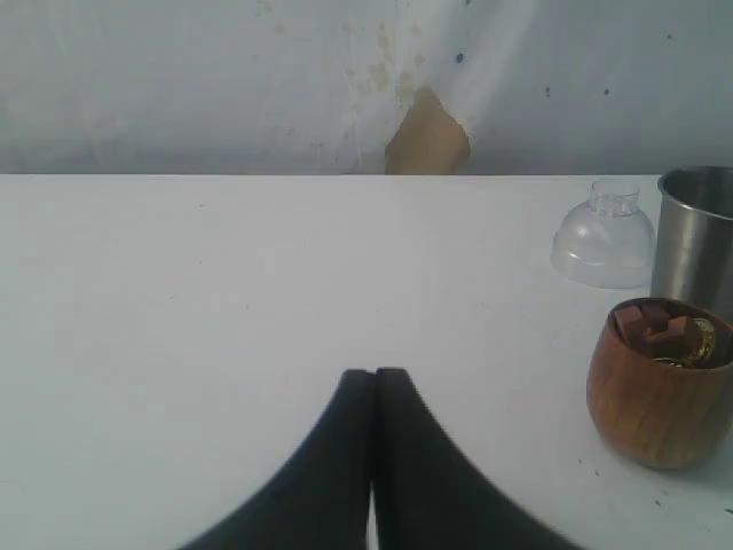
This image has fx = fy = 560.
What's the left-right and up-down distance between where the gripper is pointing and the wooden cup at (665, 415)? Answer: Right 151 mm; down 108 mm
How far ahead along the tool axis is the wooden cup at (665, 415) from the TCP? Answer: 141 mm
